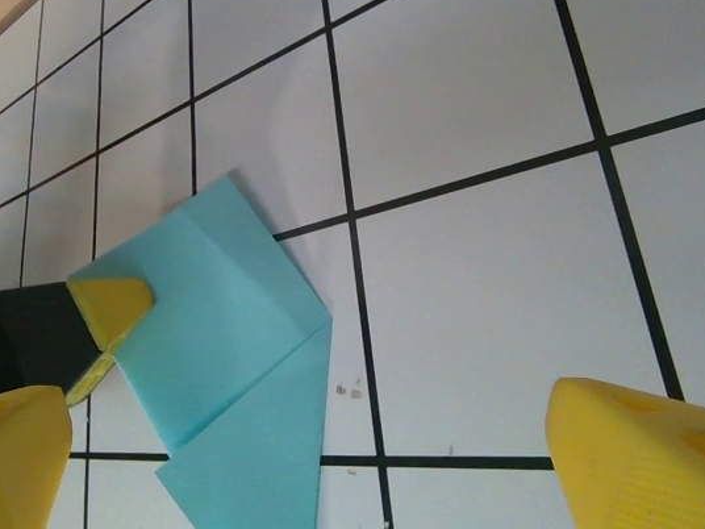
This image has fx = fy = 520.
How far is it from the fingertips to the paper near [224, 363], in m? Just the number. 0.155
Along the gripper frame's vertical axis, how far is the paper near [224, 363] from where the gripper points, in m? down 0.095
